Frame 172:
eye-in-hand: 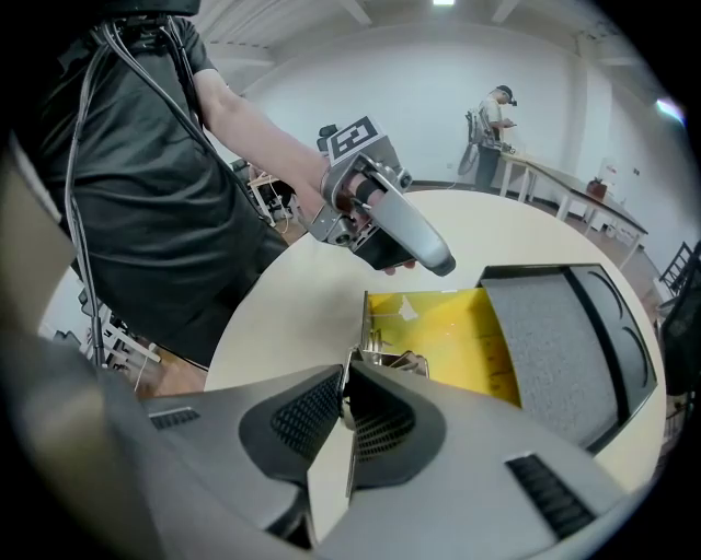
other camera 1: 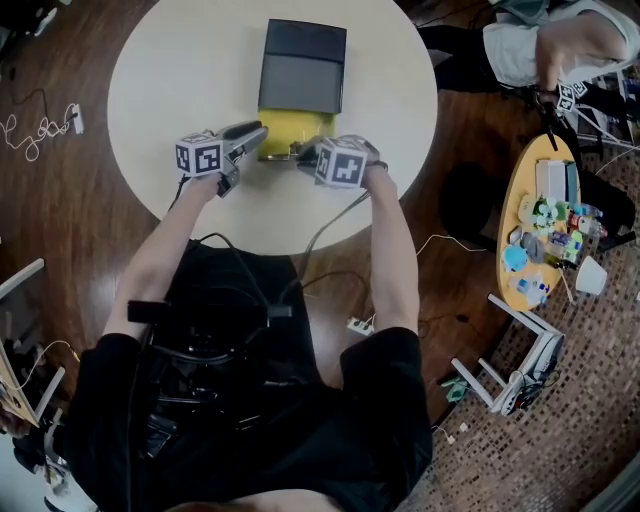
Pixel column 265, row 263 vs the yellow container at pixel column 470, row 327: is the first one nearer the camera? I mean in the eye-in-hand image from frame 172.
no
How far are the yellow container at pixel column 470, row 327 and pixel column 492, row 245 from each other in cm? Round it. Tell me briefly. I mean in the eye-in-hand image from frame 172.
22 centimeters or so.
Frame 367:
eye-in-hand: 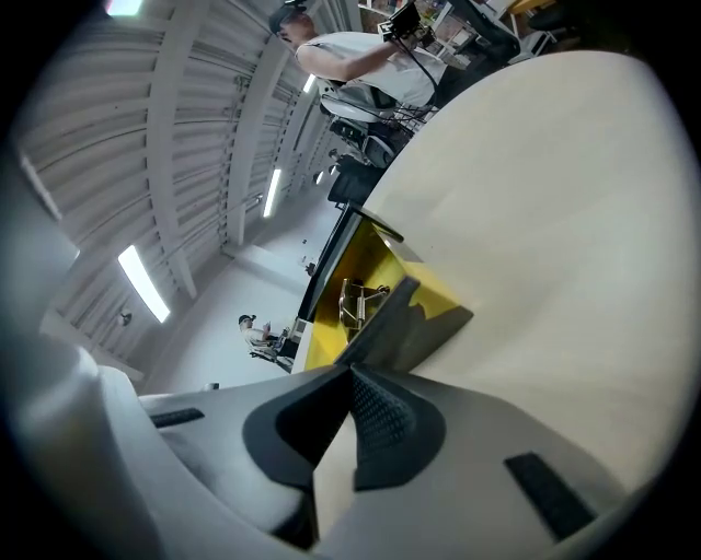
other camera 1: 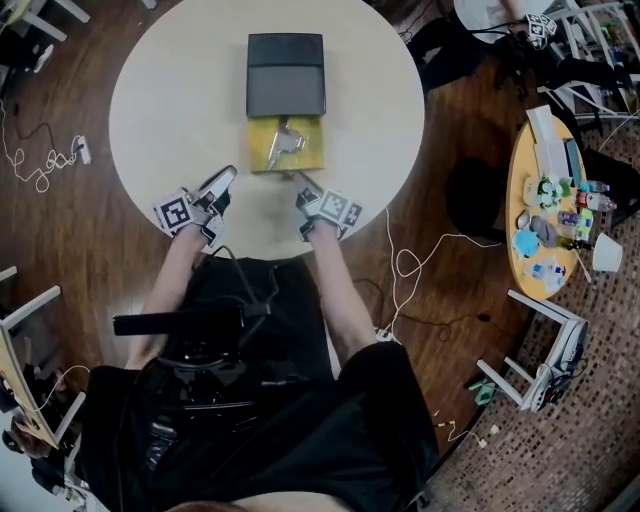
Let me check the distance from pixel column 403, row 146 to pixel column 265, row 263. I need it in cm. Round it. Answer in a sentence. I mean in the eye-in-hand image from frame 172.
It's about 292 centimeters.
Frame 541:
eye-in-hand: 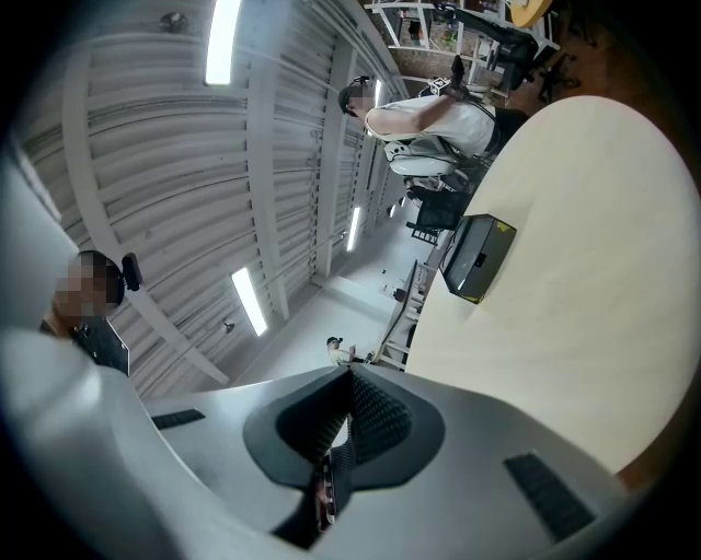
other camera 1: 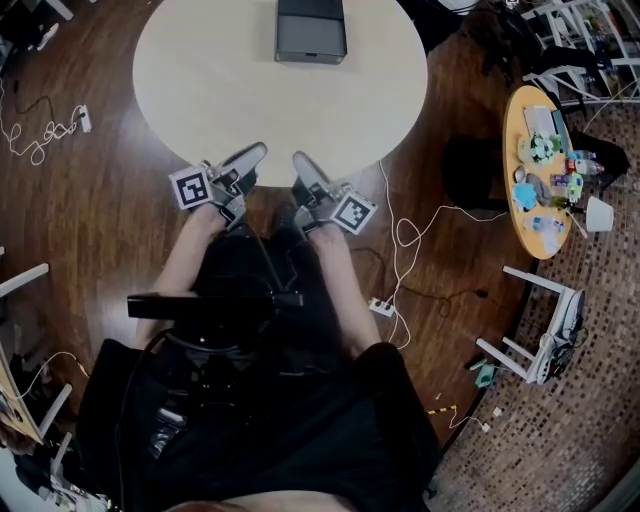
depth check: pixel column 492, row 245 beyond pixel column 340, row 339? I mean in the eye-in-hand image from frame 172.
yes
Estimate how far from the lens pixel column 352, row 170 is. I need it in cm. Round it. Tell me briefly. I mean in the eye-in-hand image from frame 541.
Looks like 357 centimeters.
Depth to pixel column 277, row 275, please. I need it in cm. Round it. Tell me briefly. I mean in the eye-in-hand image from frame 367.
Close to 352 centimeters.
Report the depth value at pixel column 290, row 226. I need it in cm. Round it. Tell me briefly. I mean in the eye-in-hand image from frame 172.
225 centimeters, roughly.
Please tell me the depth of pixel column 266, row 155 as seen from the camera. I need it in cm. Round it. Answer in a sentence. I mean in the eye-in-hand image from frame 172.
It's about 18 centimeters away.
